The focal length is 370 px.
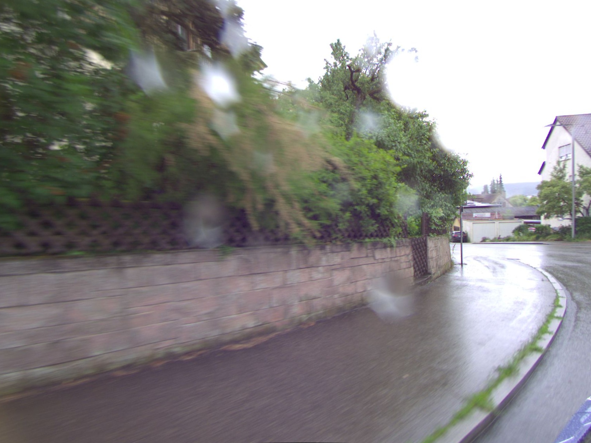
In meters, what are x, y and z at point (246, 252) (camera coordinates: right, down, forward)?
(-0.60, 0.36, 4.48)

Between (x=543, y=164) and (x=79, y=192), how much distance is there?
43.9m

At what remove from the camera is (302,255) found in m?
5.17

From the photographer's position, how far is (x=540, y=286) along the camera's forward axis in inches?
307

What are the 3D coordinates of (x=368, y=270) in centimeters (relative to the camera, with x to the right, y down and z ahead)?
(126, 81, 633)

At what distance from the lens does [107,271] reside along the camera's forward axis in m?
3.50

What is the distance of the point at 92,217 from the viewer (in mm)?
3939

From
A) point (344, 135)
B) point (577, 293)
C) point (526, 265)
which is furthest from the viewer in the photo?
point (526, 265)

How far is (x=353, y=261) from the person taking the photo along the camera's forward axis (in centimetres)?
607

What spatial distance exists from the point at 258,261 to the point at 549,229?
32.6 metres

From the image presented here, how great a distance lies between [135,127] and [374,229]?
4.50m

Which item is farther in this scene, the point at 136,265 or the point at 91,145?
the point at 91,145

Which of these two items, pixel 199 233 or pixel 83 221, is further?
pixel 199 233

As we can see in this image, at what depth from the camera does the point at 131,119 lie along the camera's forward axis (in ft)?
11.0

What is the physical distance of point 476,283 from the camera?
8.34 metres

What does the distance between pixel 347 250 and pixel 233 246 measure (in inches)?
87.8

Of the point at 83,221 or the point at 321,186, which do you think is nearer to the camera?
the point at 83,221

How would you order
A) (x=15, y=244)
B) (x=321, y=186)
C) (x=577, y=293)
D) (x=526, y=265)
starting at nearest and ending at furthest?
(x=15, y=244), (x=321, y=186), (x=577, y=293), (x=526, y=265)

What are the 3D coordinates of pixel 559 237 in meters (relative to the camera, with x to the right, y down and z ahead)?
(20.20, 1.21, 27.54)

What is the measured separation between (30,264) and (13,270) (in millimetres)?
113

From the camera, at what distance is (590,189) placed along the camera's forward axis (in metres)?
25.7

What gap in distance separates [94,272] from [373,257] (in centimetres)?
444

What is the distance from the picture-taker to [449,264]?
11167 mm
